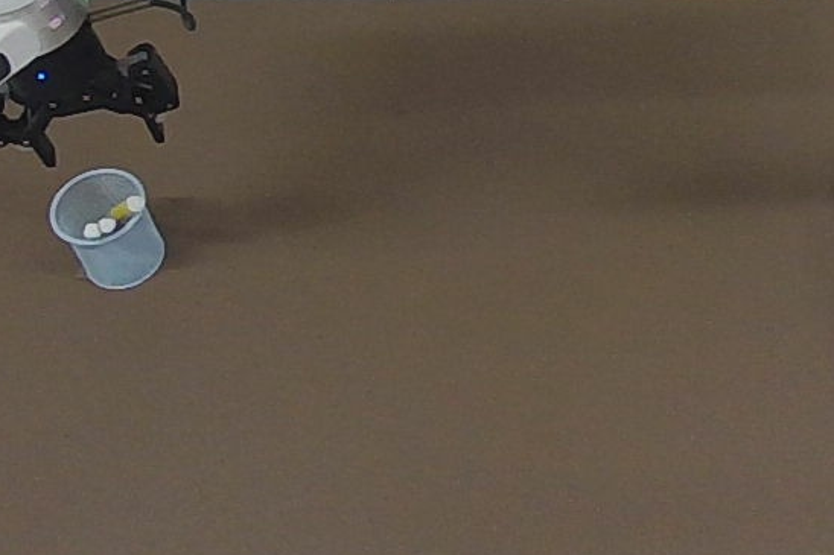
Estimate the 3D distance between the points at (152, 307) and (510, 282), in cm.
36.7
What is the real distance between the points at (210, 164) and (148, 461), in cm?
33.9
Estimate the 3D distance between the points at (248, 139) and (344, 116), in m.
0.11
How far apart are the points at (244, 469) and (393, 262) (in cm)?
25.2
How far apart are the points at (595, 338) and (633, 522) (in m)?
0.18
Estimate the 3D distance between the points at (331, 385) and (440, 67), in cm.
42.5
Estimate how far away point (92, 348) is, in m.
0.94
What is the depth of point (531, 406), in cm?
91.8
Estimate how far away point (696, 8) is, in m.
1.24
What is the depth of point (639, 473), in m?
0.88
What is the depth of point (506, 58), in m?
1.18
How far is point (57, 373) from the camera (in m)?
0.93
